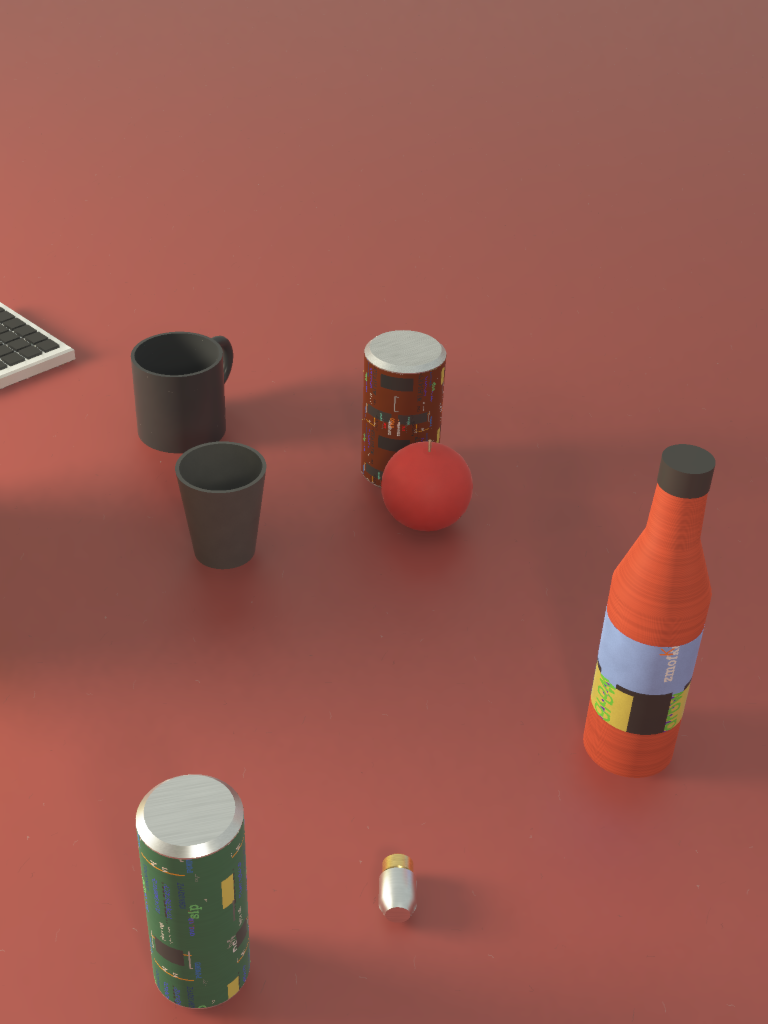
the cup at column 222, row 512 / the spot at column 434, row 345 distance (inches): 9
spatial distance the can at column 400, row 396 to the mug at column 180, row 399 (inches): 8
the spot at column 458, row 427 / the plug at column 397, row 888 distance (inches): 21
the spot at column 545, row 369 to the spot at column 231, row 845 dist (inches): 29
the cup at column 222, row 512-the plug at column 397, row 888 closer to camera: plug
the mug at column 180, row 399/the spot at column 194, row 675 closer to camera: spot at column 194, row 675
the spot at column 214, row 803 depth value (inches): 25
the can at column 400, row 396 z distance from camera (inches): 41
